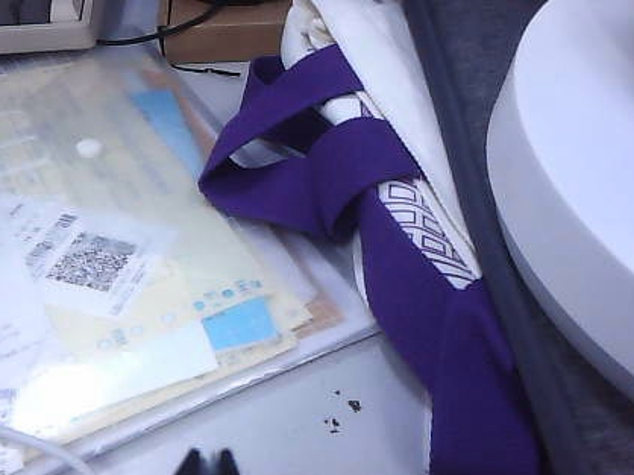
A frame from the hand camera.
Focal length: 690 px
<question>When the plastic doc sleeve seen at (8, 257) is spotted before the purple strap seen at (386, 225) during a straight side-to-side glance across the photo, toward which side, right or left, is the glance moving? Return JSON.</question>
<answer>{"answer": "right"}</answer>
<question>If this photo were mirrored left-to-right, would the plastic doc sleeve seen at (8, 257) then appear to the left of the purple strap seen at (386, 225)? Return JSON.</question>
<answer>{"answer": "no"}</answer>
